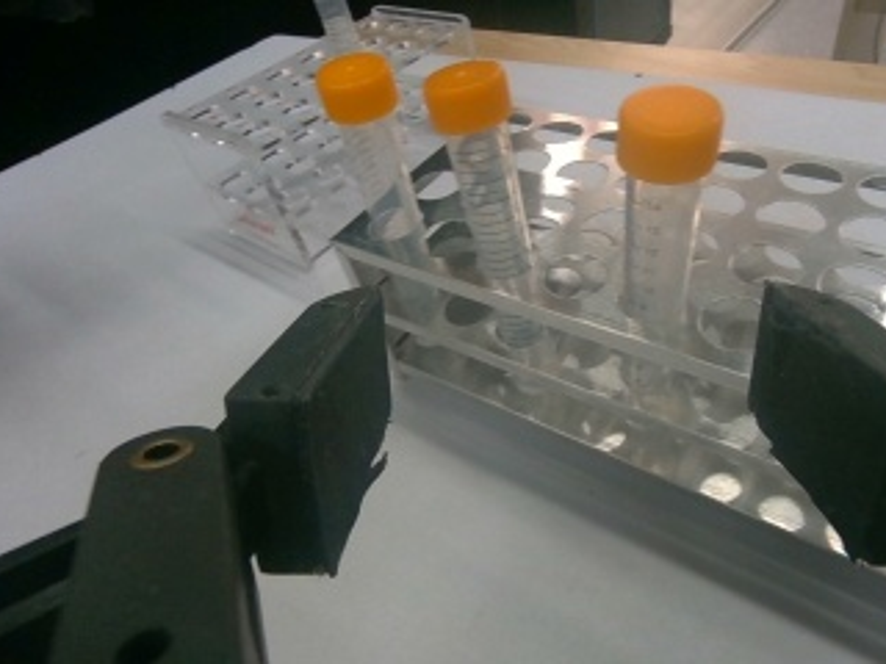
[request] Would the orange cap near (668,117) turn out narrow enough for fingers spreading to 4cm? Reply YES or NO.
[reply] YES.
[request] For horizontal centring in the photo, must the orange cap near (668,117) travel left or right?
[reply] Left.
